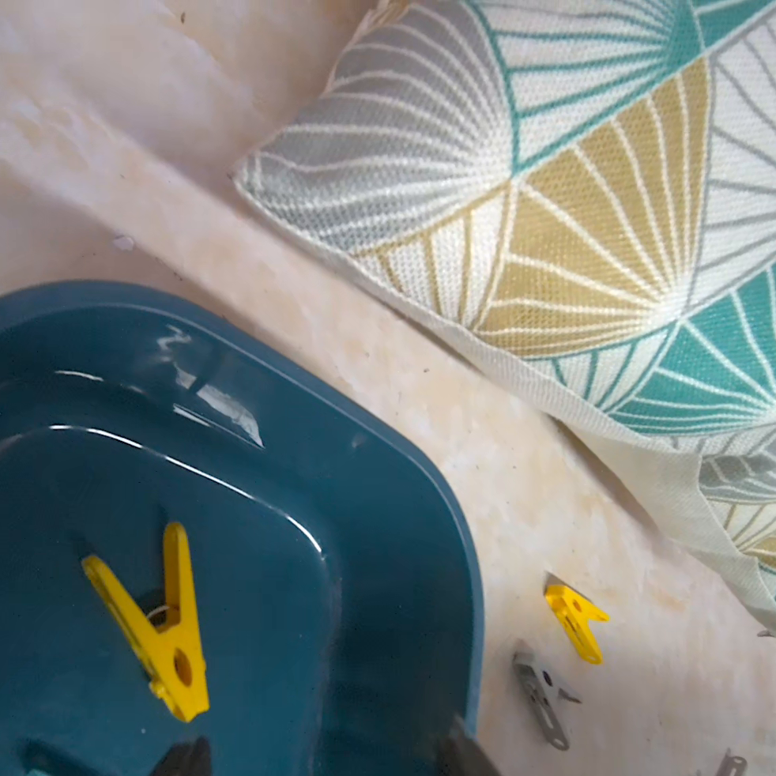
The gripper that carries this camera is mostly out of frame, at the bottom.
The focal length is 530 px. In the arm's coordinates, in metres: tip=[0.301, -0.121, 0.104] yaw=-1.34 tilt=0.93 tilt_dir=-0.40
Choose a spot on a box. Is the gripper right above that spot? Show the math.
Box: pixel (465, 571)
Spot straight below the gripper: (142, 700)
Offset right in the picture: about 0.081 m
Offset up in the picture: about 0.035 m
Picture right, in the arm's axes = (cos(yaw), sin(yaw)) = (cos(-1.34), sin(-1.34)) = (0.229, -0.973)
Picture up, in the arm's axes = (-sin(yaw), cos(yaw)) = (0.973, 0.229)
Move = offset right * picture right + offset up * picture up = 0.081 * (0.229, -0.973) + 0.035 * (0.973, 0.229) = (0.053, -0.071) m
New position = tip + move = (0.301, -0.121) + (0.053, -0.071) = (0.354, -0.192) m
Length of the move = sqrt(0.053^2 + (-0.071)^2) = 0.089 m
Lined up (within 0.02 m)? 0.089 >= 0.02, so no
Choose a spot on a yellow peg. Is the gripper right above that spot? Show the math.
Yellow peg: pixel (165, 630)
Spot straight below the gripper: (142, 700)
Offset right in the picture: about 0.002 m
Offset up in the picture: about 0.019 m
Picture right, in the arm's axes = (cos(yaw), sin(yaw)) = (cos(-1.34), sin(-1.34)) = (0.229, -0.973)
Picture up, in the arm's axes = (-sin(yaw), cos(yaw)) = (0.973, 0.229)
Move = offset right * picture right + offset up * picture up = 0.002 * (0.229, -0.973) + 0.019 * (0.973, 0.229) = (0.019, 0.002) m
New position = tip + move = (0.301, -0.121) + (0.019, 0.002) = (0.320, -0.119) m
Length of the move = sqrt(0.019^2 + 0.002^2) = 0.019 m
Lined up (within 0.02 m)? 0.019 < 0.02, so yes
